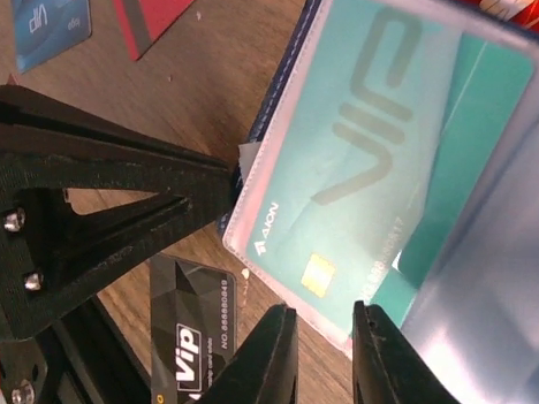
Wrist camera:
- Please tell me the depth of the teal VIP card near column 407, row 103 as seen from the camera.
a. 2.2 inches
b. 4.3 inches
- b
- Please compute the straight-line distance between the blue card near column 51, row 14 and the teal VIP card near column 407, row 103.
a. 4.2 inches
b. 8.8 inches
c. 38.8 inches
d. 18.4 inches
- b
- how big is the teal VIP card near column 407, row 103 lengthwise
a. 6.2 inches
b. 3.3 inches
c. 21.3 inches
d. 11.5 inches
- b
